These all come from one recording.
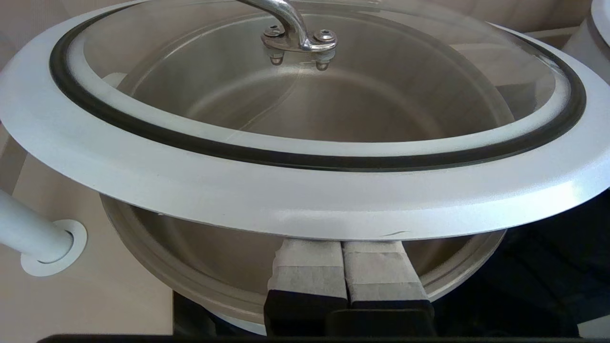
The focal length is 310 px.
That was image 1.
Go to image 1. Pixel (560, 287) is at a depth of 31 cm.
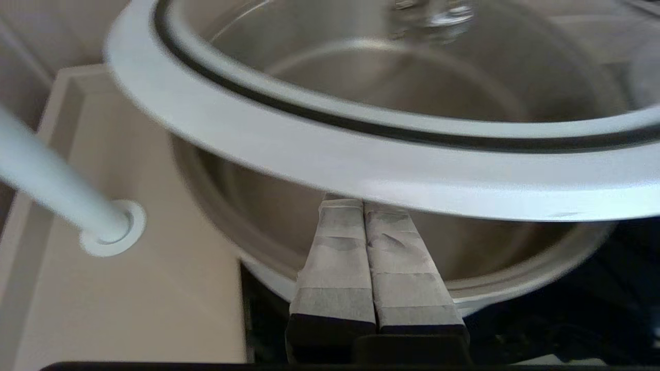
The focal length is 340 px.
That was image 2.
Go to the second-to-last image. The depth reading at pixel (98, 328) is 27 cm.
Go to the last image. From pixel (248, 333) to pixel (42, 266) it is 20 cm.
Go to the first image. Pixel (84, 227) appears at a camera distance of 32 cm.
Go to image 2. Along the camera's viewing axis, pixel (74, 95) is 39 cm out.
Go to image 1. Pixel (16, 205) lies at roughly 25 cm from the camera.
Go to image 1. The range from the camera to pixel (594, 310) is 31 cm.
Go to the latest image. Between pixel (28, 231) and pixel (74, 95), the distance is 18 cm.
